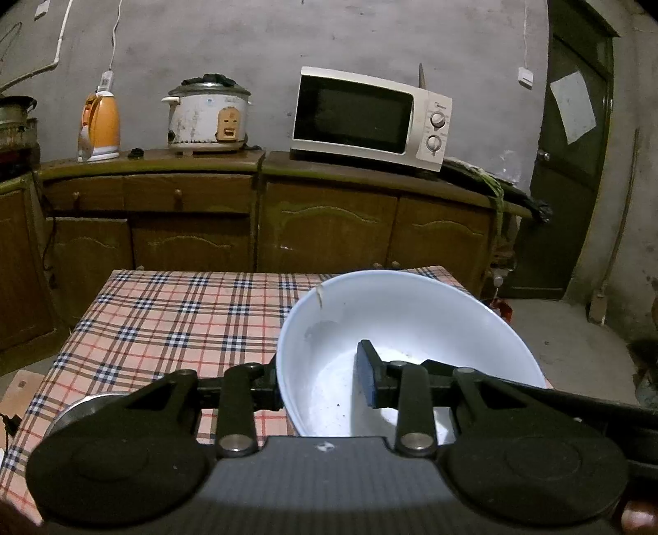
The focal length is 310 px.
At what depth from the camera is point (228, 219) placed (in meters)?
0.774

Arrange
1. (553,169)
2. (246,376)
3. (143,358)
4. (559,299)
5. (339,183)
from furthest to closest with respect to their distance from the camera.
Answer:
(559,299) → (553,169) → (339,183) → (143,358) → (246,376)

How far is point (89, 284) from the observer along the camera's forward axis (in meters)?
0.776

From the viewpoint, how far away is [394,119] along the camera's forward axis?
769mm

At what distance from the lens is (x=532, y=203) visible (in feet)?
2.897

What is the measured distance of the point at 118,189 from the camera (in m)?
0.670

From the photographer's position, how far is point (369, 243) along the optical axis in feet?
2.789

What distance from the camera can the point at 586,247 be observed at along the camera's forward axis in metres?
1.667

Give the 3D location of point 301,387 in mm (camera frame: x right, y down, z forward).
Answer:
(-12, 45, 126)

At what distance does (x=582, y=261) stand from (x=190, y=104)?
8.268 feet

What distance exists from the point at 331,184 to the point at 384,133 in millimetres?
224

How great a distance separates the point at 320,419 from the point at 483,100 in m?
1.516

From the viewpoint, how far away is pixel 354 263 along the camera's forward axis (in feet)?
2.851

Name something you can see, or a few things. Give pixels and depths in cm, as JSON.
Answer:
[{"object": "rice cooker", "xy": [206, 115], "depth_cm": 75.6}, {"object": "microwave", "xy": [370, 117], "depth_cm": 76.4}, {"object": "large white bowl", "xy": [411, 329], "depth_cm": 17.2}, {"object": "checked table", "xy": [173, 321], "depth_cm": 50.4}, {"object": "orange kettle", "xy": [99, 128], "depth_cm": 66.9}, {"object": "dark door", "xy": [572, 165], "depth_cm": 137.3}]

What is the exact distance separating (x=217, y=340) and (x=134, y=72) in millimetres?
1212

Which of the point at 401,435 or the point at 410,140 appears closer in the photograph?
the point at 401,435

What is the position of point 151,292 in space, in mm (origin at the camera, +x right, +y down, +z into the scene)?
(-370, 25, 566)

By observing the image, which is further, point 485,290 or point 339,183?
point 485,290
